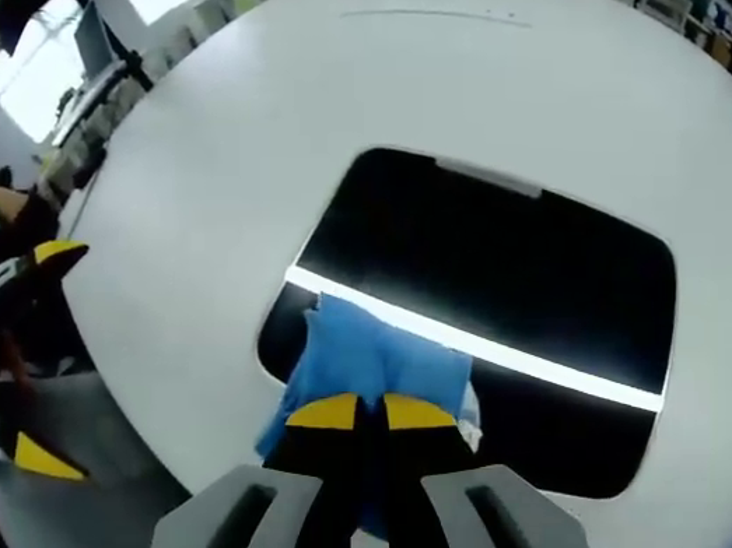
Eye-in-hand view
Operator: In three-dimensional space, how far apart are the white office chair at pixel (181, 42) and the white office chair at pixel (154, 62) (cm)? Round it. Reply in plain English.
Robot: The real-world distance between the white office chair at pixel (181, 42) and the white office chair at pixel (154, 62) is approximately 50 cm.
